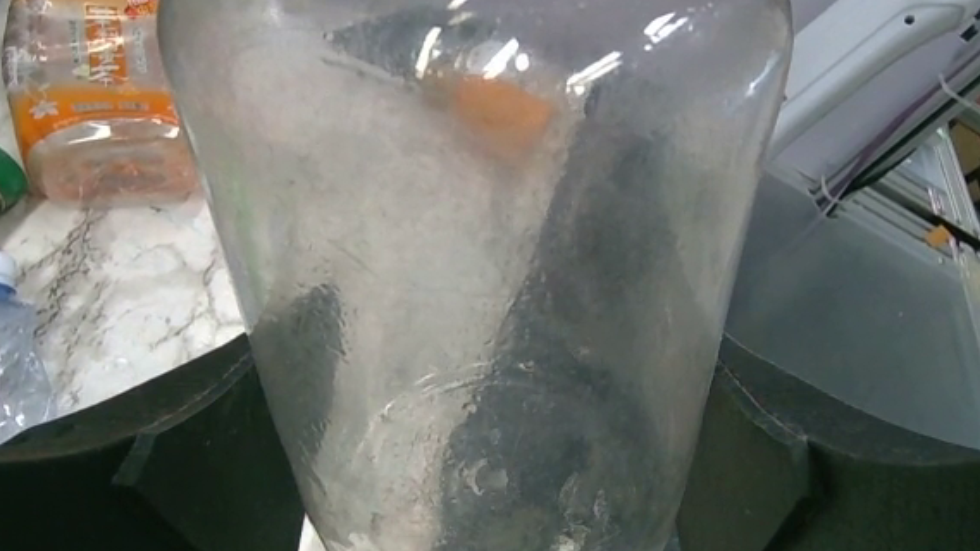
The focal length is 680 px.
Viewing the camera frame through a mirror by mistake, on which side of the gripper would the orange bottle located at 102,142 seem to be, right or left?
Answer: Right.
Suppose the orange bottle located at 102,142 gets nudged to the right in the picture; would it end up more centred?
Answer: Yes.
